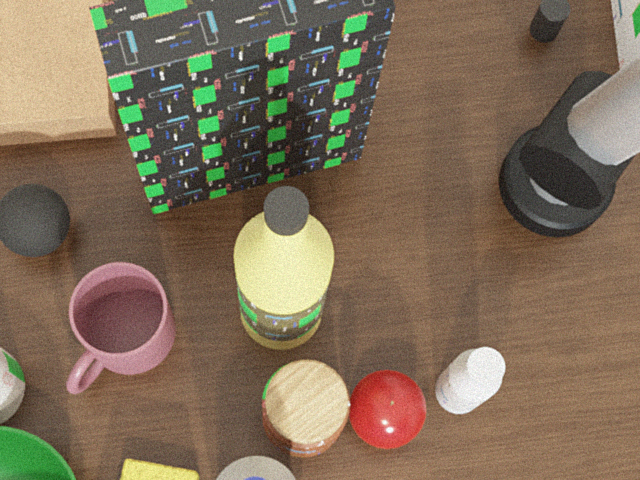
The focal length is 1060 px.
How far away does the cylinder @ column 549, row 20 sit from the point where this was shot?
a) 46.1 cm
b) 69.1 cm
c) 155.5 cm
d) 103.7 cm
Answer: d
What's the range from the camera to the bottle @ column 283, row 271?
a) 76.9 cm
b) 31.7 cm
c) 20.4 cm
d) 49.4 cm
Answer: a
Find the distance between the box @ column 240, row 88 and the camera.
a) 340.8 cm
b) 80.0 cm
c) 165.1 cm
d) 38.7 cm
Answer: b
